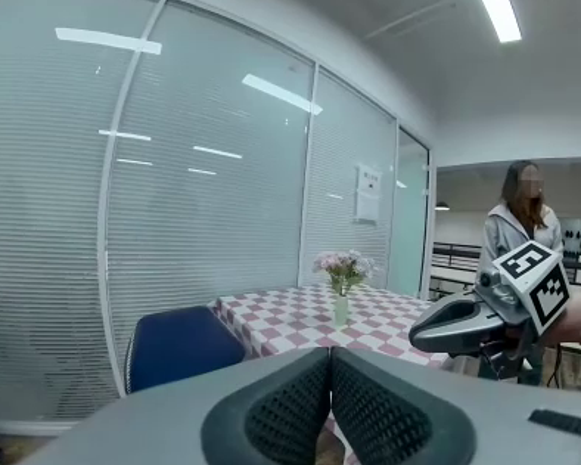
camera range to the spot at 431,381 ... 2.2 in
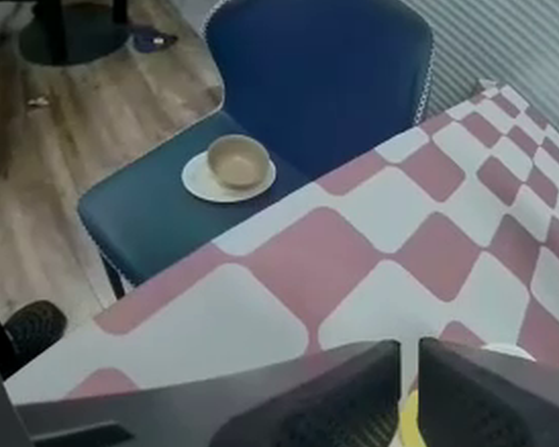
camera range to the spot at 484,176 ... 13.2 in
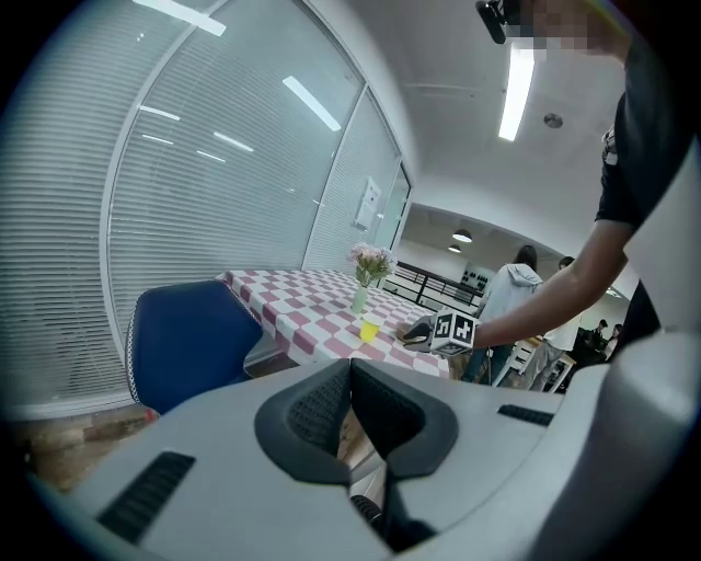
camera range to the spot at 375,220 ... 76.9 in
